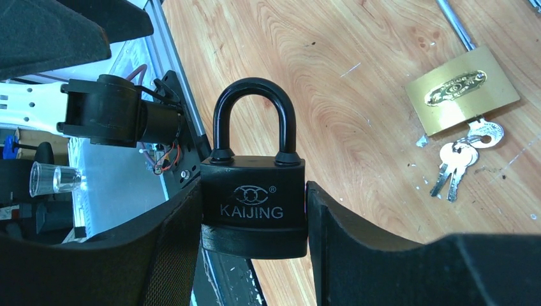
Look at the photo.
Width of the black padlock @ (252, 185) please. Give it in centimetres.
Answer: Something like 5.0 cm.
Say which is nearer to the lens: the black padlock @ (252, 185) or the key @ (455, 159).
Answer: Going with the black padlock.
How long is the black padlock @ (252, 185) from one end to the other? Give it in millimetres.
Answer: My estimate is 85 mm.
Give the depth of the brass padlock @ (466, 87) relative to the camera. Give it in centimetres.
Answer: I'd estimate 18.8 cm.
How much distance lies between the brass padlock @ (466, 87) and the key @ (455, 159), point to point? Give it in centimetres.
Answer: roughly 5.2 cm
